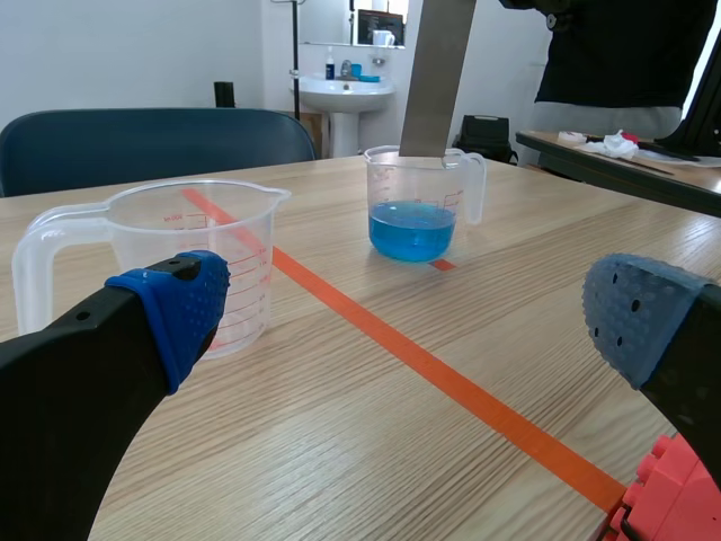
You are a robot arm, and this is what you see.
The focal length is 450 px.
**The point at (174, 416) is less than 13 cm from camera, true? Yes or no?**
No

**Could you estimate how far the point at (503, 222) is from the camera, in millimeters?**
Approx. 513 mm

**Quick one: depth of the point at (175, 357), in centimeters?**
Approx. 9.2 cm

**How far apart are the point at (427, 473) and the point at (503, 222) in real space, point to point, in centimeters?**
Approx. 37.5 cm

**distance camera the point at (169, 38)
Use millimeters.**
Approx. 2222 mm

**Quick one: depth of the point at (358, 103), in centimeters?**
Approx. 234.4 cm

